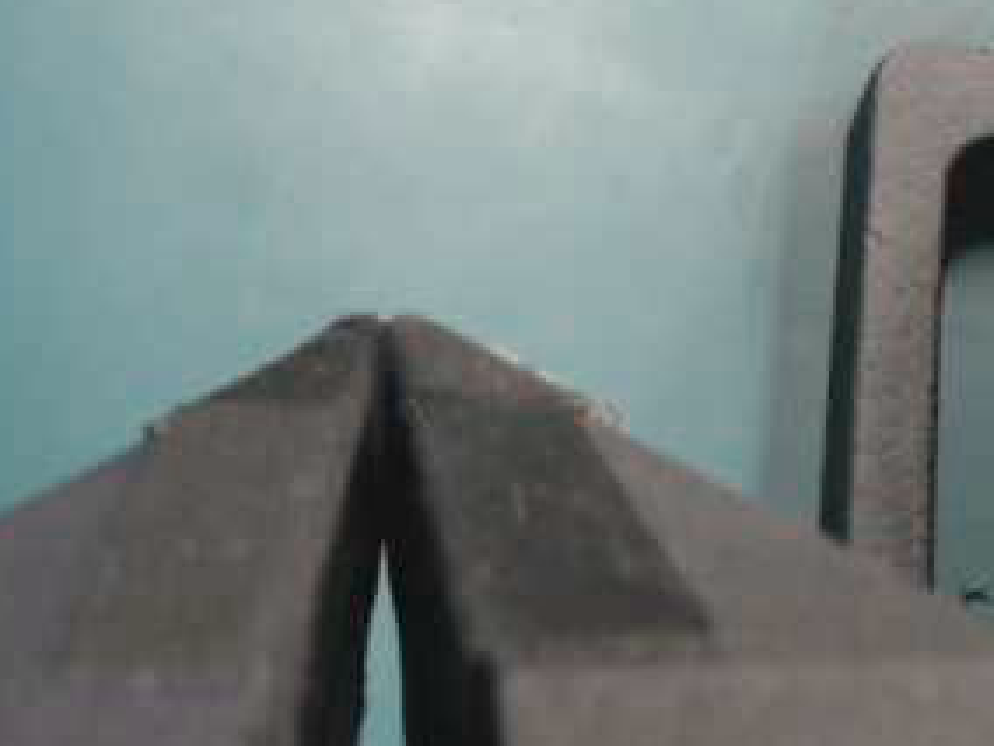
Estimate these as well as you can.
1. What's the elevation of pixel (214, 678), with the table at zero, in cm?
Roughly 12.6 centimeters
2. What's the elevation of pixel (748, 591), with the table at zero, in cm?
Roughly 12.3 centimeters
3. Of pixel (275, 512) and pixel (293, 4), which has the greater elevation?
Pixel (275, 512)
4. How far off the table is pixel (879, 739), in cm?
Roughly 13.0 centimeters
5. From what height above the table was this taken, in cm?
Roughly 19.2 centimeters
